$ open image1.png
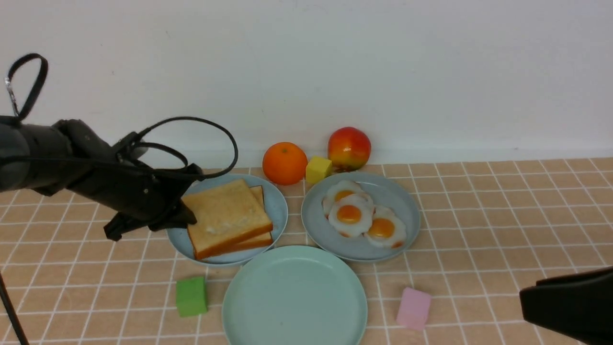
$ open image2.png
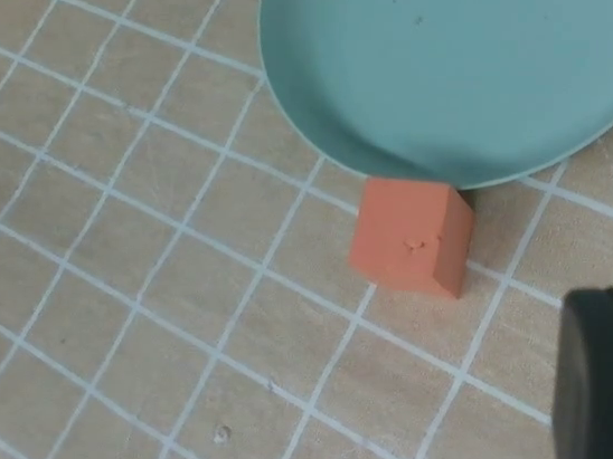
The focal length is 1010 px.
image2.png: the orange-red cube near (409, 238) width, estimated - 4.5 cm
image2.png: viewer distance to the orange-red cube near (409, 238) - 37.5 cm
